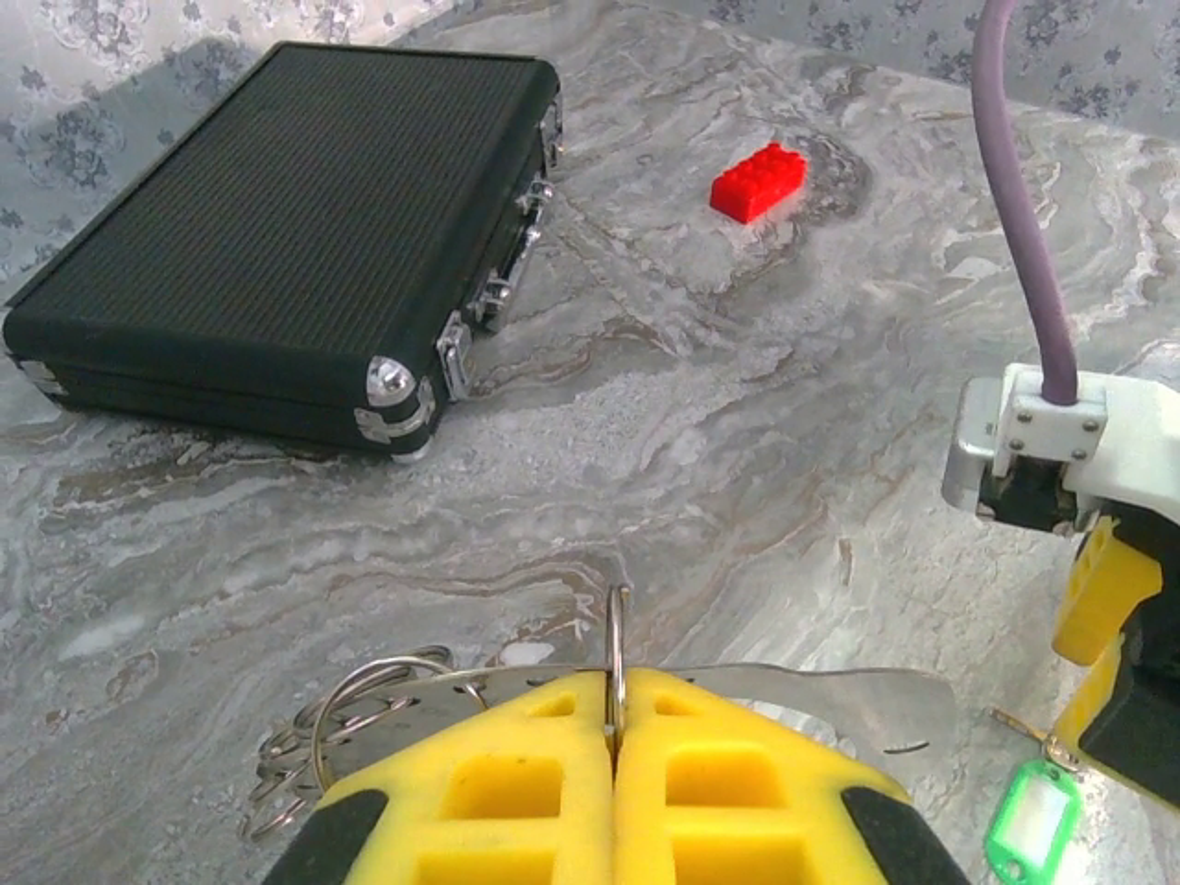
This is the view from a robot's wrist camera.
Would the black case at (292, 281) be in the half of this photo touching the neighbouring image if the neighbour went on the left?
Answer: yes
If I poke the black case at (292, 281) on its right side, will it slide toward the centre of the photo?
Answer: no
